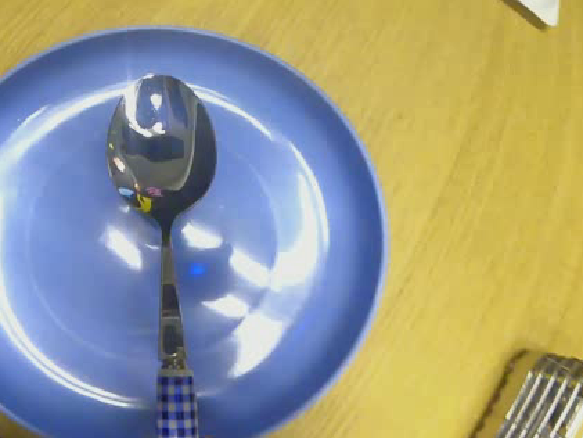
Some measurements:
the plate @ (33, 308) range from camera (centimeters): 17.6
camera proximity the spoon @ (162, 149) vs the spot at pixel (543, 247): spoon @ (162, 149)
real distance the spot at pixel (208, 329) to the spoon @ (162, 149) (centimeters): 9.5
